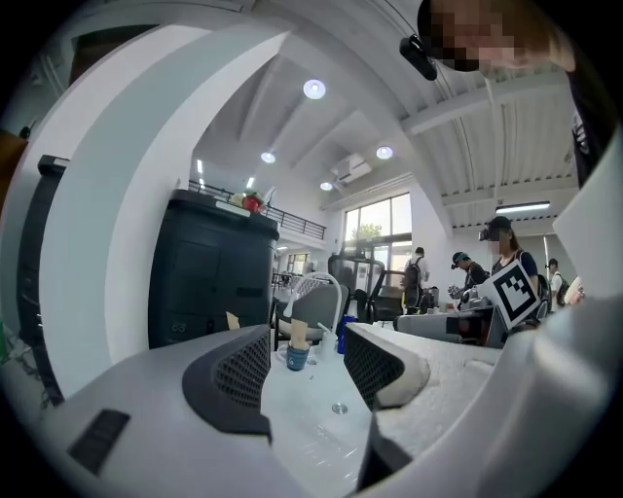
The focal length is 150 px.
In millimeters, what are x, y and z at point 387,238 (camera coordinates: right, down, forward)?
(3004, -429, 5336)

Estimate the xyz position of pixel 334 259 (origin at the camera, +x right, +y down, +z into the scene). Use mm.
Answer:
(207, 84, 1280)

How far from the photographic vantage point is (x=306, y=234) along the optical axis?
705.4cm

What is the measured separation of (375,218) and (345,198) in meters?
1.59

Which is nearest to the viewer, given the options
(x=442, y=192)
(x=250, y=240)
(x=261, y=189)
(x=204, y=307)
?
(x=204, y=307)

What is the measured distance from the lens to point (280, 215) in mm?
6397

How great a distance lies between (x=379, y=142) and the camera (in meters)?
4.21

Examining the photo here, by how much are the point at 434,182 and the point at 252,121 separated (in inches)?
226.33

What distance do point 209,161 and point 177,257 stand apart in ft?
20.97

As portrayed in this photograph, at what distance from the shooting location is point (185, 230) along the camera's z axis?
427 millimetres

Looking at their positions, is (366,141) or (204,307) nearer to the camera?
(204,307)

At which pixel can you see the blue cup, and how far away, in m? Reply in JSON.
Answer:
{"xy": [298, 357], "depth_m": 0.424}

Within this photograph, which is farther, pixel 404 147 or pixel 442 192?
pixel 442 192

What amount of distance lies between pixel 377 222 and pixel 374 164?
7.832ft

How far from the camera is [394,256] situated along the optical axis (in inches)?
200.00

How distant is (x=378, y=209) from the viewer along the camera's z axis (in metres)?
5.81

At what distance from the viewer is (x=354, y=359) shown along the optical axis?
0.08 m

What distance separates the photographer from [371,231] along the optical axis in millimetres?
5967
